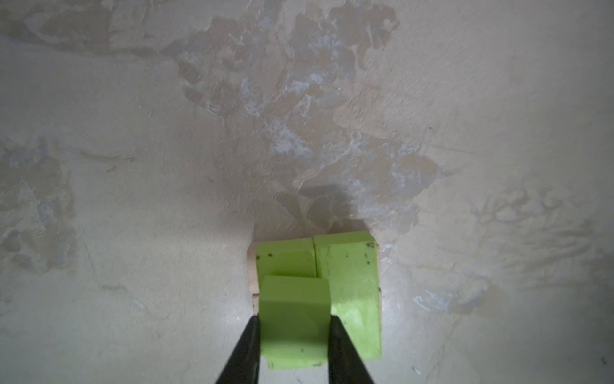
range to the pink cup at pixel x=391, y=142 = No pink cup in this image
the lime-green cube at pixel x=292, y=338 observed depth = 9.1 cm
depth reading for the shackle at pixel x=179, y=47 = Not in the image
